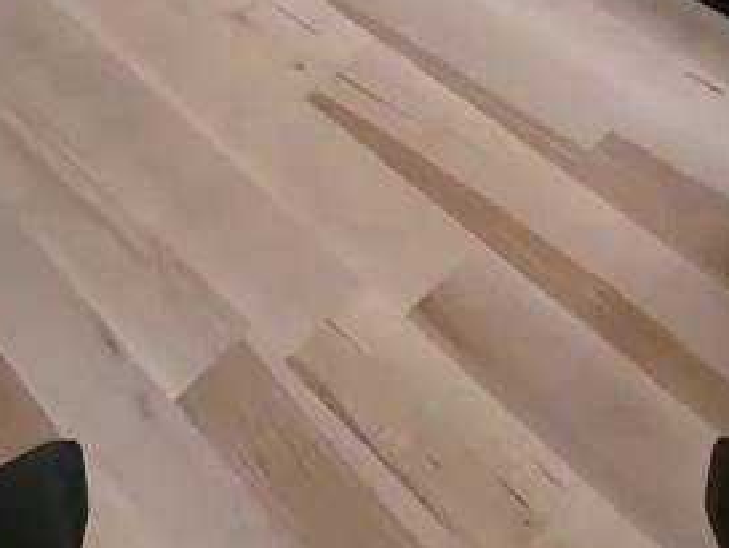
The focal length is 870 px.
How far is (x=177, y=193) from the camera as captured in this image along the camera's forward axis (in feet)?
1.30

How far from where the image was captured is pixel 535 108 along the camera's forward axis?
14.67 inches

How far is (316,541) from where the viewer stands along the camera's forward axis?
0.31m

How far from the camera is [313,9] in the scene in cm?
42.5

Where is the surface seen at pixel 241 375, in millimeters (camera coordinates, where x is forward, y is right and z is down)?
(348, -50, 41)

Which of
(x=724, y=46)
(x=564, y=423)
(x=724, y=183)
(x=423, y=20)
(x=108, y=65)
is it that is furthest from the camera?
(x=108, y=65)

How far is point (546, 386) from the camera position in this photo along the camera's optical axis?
1.048ft

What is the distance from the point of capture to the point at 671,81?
363 millimetres

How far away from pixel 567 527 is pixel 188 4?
313 millimetres

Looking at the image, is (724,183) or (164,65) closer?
(724,183)

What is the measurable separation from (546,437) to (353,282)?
0.326 ft

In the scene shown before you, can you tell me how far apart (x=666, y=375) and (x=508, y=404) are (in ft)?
0.18

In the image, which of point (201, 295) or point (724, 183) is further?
point (201, 295)

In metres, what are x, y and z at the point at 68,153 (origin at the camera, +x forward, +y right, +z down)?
(0.420, -0.144, -0.058)

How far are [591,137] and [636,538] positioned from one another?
0.16m

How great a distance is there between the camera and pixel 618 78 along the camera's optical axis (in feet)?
1.21

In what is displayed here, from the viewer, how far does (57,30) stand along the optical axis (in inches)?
18.07

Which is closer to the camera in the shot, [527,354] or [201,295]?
[527,354]

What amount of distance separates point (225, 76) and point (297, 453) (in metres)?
0.19

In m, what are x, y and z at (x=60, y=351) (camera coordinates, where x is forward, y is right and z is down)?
(0.372, -0.133, 0.034)

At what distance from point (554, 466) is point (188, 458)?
5.53 inches

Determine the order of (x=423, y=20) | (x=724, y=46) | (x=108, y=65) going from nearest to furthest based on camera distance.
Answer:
(x=724, y=46) → (x=423, y=20) → (x=108, y=65)

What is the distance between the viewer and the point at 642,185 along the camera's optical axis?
1.135 feet
